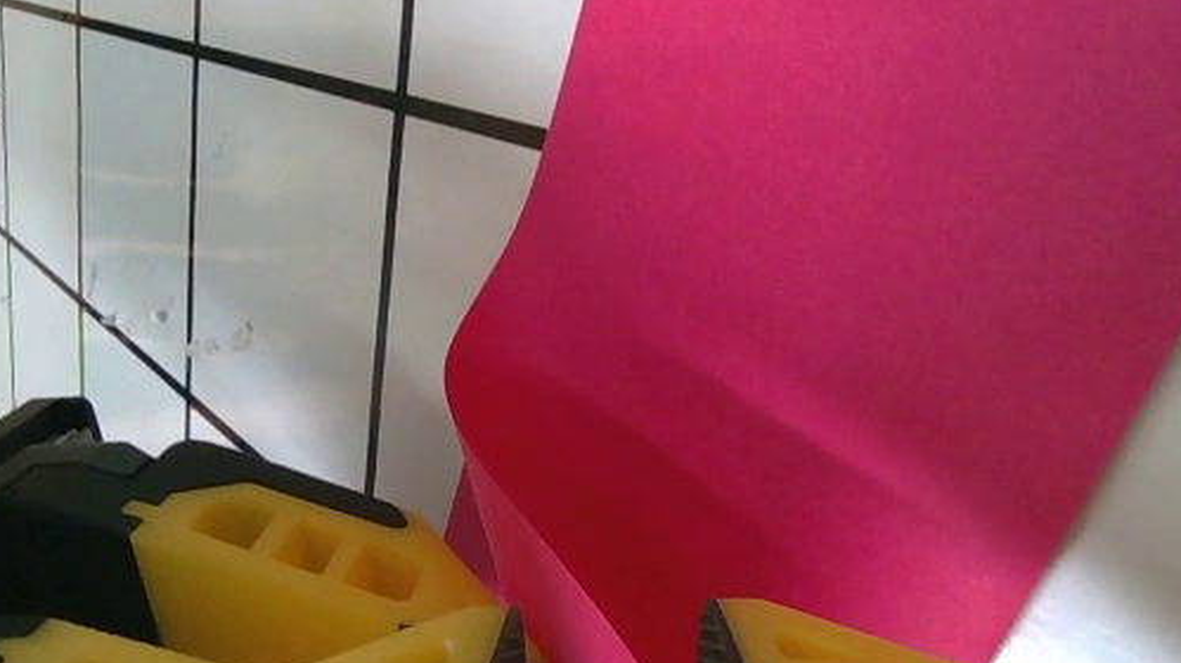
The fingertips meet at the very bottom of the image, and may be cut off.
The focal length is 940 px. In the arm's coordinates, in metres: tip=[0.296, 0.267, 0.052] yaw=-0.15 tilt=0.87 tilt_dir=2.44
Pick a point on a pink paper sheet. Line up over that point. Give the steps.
Pink paper sheet: pixel (964, 24)
Spot straight below the gripper: (839, 554)
Offset right in the picture ≈ 0.019 m
Offset up in the picture ≈ 0.064 m
Picture right, in the arm's axes = (cos(yaw), sin(yaw)) = (cos(-0.15), sin(-0.15)) = (0.989, -0.149)
Picture up, in the arm's axes = (-sin(yaw), cos(yaw)) = (0.149, 0.989)
Move = offset right × picture right + offset up × picture up = 0.019 × (0.989, -0.149) + 0.064 × (0.149, 0.989) = (0.028, 0.060) m
Target = tip + move = (0.296, 0.267) + (0.028, 0.060) = (0.324, 0.327) m
Length of the move = √(0.028² + 0.060²) = 0.066 m
Already lined up (within 0.02 m)? 0.066 ≥ 0.02, so no
